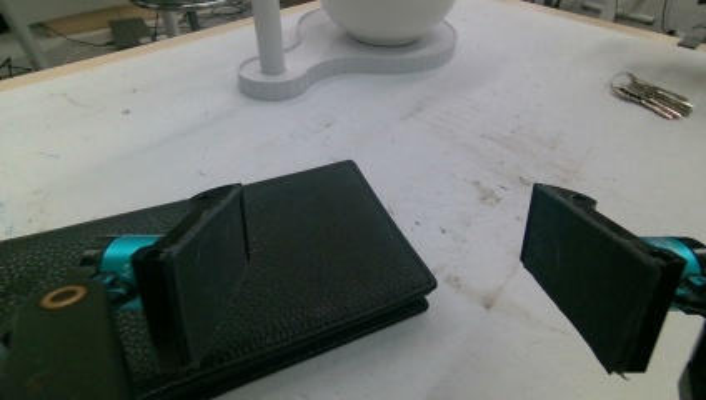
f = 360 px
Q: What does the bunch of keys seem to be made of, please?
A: Metal
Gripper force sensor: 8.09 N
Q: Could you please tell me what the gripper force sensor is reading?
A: 8.09 N
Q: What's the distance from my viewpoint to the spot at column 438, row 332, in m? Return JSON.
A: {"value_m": 0.153}
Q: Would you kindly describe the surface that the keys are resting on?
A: A white, slightly scuffed tabletop
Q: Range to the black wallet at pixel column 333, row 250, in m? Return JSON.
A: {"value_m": 0.162}
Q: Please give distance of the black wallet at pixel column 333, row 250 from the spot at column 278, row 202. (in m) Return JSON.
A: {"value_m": 0.041}
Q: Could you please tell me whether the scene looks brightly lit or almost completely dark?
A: Brightly lit
